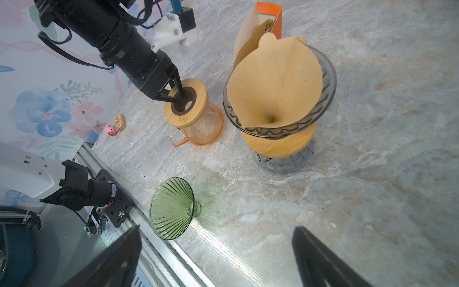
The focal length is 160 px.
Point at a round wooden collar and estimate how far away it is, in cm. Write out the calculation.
Location: (273, 148)
Endpoints: (249, 146), (311, 138)
Apparent size = sqrt((311 - 249)^2 + (146 - 138)^2) = 63 px
Real size ≈ 7.6 cm
Depth = focal length * real size / apparent size = 160 * 7.6 / 63 = 19.3 cm
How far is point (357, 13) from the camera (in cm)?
34.1
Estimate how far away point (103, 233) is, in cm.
42.9
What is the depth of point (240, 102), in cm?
18.9
